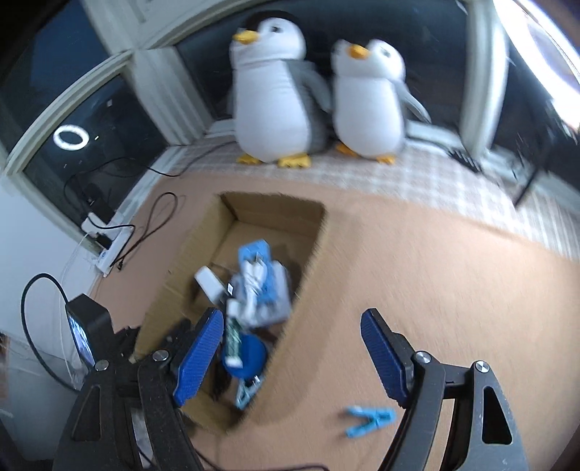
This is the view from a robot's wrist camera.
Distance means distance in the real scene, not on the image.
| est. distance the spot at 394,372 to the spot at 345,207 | 0.268 meters |
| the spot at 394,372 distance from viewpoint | 0.067 meters |
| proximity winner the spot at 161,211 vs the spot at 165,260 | The spot at 165,260 |
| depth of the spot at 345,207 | 0.310 meters |
